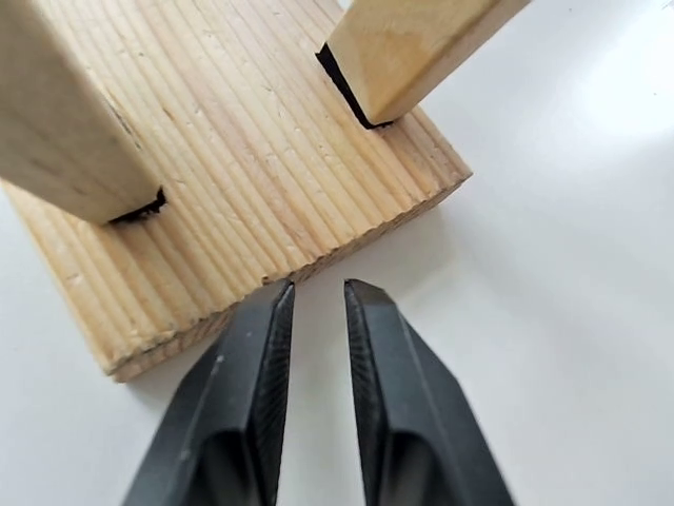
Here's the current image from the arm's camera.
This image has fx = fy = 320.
Query: How far apart, point to point, are point column 470, row 328 and point column 473, row 295 (inches)?
Result: ~0.6 inches
Query: How far apart, point to point, are point column 192, row 304 and point column 124, row 302 (inches)?
Result: ~0.7 inches
Query: How far apart, point to point, are point column 221, row 306 and point column 352, row 117 (inches)?
Result: ~3.5 inches
Query: What's the camera-distance offset of point column 473, row 295 beyond point column 221, row 306 (inches)?
Result: ~1.7 inches
Query: Checking: how far is point column 124, row 302 from my camera right now (inches)?
Result: ~3.6 inches
Query: depth check: point column 352, row 117 vs point column 192, row 304, which is farther
Result: point column 352, row 117
Query: Estimate how far from the lens point column 470, row 328 is. [inches]
Result: ~5.3 inches
